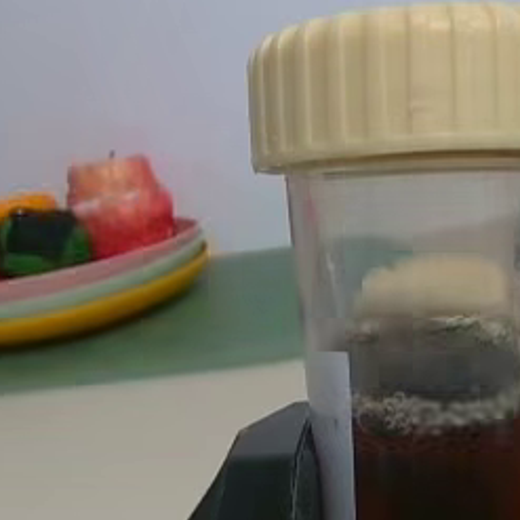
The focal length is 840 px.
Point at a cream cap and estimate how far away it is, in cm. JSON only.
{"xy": [417, 78], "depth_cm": 6.9}
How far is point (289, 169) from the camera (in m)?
0.077
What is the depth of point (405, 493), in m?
0.077
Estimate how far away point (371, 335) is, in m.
0.077
